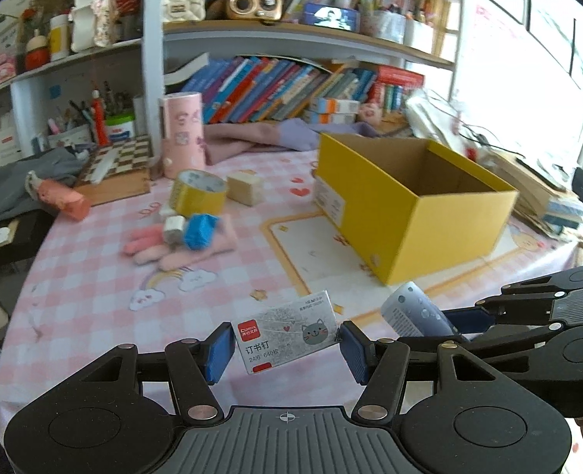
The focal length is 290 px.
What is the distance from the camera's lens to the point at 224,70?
0.665m

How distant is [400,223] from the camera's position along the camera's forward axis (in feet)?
0.929

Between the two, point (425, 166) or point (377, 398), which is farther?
point (425, 166)

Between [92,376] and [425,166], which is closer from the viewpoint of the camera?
[92,376]

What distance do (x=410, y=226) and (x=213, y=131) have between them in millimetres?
516

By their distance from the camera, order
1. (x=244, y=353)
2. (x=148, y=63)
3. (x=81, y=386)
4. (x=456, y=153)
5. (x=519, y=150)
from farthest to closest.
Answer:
1. (x=519, y=150)
2. (x=148, y=63)
3. (x=456, y=153)
4. (x=244, y=353)
5. (x=81, y=386)

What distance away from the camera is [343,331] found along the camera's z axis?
132 millimetres

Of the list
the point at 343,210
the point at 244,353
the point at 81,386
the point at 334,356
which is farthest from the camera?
the point at 343,210

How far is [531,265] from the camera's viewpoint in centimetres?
38.7

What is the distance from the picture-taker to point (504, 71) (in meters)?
1.180

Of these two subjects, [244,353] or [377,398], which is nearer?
[377,398]

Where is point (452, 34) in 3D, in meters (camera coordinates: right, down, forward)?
(0.569, -0.735, 0.724)

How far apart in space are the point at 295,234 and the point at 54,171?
0.493 meters

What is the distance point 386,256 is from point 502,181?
0.248 metres

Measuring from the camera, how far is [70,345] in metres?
0.216

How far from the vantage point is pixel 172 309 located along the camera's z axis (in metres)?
0.274

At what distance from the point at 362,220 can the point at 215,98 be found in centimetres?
57.3

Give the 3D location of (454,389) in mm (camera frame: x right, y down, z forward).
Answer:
(43, 39, 60)

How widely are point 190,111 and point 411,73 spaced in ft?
2.688

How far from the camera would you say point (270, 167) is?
0.593 meters

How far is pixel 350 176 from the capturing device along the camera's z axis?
36.0 cm

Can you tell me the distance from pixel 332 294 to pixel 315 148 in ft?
1.650

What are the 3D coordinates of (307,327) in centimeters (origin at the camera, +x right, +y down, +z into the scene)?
(0.8, 4.5, 13.9)
